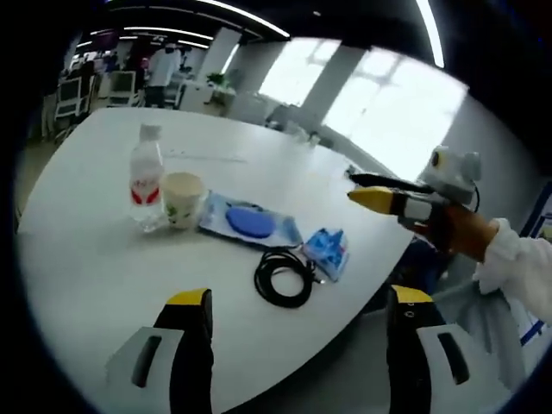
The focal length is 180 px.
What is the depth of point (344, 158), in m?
1.826
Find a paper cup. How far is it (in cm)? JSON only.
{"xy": [183, 189], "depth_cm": 25.2}
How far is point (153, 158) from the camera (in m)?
0.179
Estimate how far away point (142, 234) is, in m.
0.226
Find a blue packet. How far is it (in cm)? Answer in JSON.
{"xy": [324, 247], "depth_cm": 42.5}
